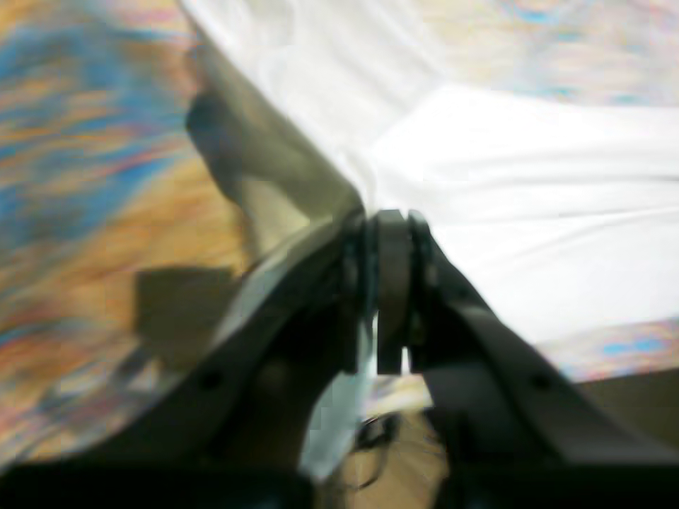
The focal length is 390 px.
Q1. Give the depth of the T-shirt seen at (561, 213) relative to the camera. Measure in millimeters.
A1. 247 mm

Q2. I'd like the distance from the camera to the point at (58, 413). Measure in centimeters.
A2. 20.8 cm

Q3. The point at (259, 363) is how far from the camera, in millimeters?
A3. 67 mm

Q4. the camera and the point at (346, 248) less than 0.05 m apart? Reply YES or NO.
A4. NO

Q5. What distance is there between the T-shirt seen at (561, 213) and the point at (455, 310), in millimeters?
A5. 217 mm

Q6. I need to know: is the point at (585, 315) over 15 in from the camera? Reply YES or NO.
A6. NO

